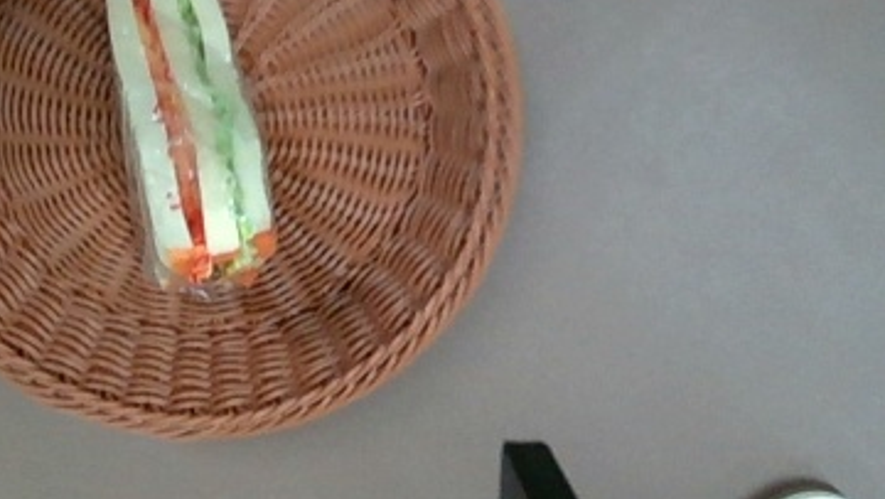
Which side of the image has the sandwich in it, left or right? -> left
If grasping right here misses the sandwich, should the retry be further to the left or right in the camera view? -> left
